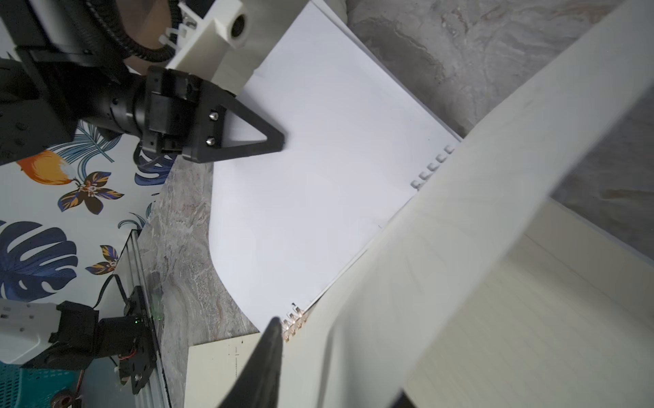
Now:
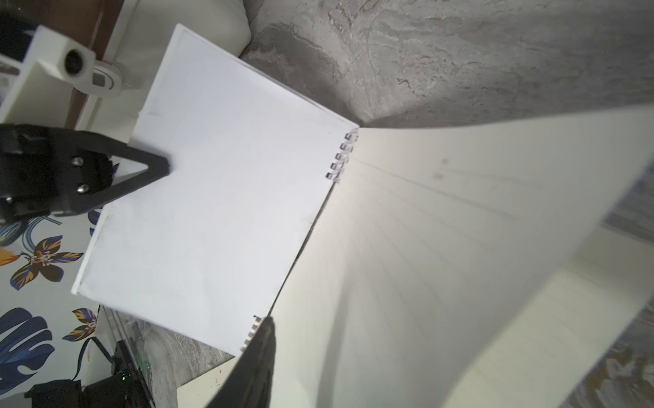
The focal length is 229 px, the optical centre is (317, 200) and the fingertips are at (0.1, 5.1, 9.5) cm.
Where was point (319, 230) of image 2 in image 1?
[384, 237]
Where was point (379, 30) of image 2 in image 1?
[502, 41]
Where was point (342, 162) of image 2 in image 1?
[432, 172]
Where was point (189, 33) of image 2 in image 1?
[319, 8]
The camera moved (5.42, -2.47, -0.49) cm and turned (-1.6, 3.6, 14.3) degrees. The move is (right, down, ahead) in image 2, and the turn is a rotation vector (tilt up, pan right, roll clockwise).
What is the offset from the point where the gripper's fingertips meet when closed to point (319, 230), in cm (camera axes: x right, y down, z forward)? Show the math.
In image 1: (384, 237)
Lens distortion: small
With the camera's turn undone = (384, 237) rotated by (1.6, -3.6, -14.3) degrees = (375, 214)
Parallax in x = 375 - 319 = 56 px
Pixels from centre = 375 - 317 = 58 px
Depth = (focal length · move right - pixels from centre · move ahead) / parallax = (229 · 5.42 - 58 · (-0.49)) / 56 = (1241.18 - (-28.42)) / 56 = 1269.6 / 56 = 22.7 cm
Right of the camera ≈ 0.2 cm
Down from the camera ≈ 2.8 cm
From the fingertips = (right, down, depth) - fingertips = (0.2, 2.8, 22.7) - (0.1, 5.1, 9.5) = (0.1, -2.3, 13.2) cm
Between the fingers? no
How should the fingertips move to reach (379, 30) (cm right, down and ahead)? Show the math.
In image 1: (502, 41)
Lens distortion: small
With the camera's turn undone = (502, 41) rotated by (1.6, -3.6, -14.3) degrees = (439, 0)
Parallax in x = 439 - 379 = 60 px
Pixels from centre = 439 - 317 = 122 px
Depth = (focal length · move right - pixels from centre · move ahead) / parallax = (229 · 5.42 - 122 · (-0.49)) / 60 = (1241.18 - (-59.78)) / 60 = 1300.96 / 60 = 21.7 cm
Right of the camera ≈ 5.9 cm
Down from the camera ≈ -15.0 cm
From the fingertips = (right, down, depth) - fingertips = (5.9, -15.0, 21.7) - (0.1, 5.1, 9.5) = (5.8, -20.1, 12.2) cm
Between the fingers? no
